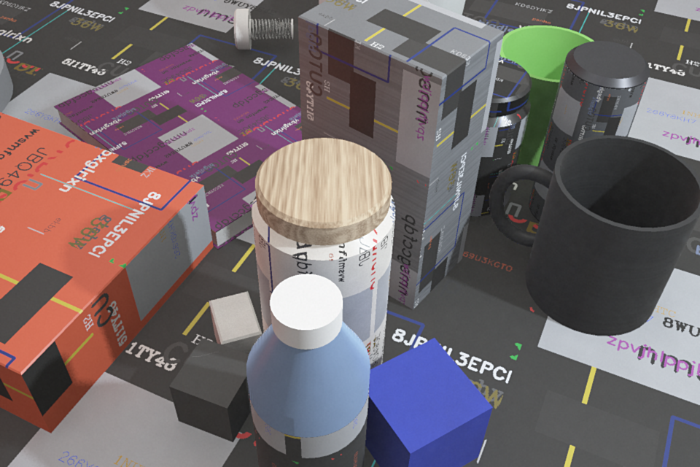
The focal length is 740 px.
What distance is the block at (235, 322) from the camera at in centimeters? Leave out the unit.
44.1
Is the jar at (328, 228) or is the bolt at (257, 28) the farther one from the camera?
bolt
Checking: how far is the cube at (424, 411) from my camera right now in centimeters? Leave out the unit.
38.2
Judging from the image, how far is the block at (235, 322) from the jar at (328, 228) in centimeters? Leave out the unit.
13.3
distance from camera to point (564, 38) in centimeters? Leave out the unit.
59.1
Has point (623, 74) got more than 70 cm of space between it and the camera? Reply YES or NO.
NO.
